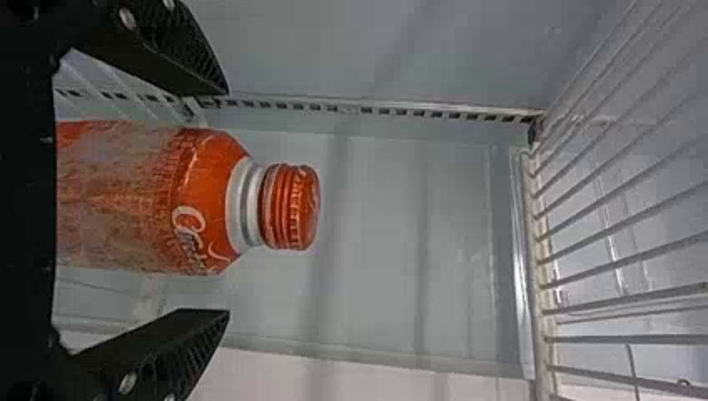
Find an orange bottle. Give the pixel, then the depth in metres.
(151,201), 0.13 m
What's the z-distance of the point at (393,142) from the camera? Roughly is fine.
0.32 m
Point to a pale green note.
not in this picture
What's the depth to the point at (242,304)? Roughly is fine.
0.28 m
